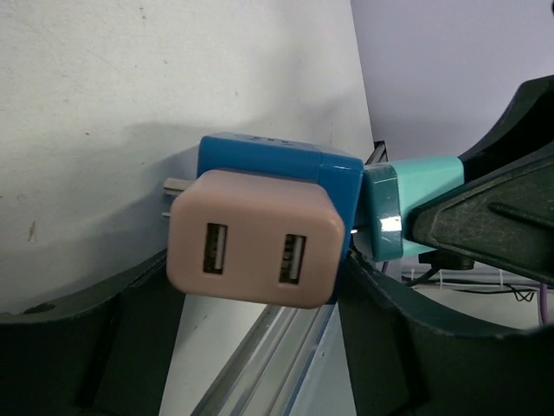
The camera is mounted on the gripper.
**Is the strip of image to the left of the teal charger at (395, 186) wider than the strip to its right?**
yes

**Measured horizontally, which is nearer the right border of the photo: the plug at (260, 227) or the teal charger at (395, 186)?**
the teal charger

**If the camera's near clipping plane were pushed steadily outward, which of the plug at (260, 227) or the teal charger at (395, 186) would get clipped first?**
the plug

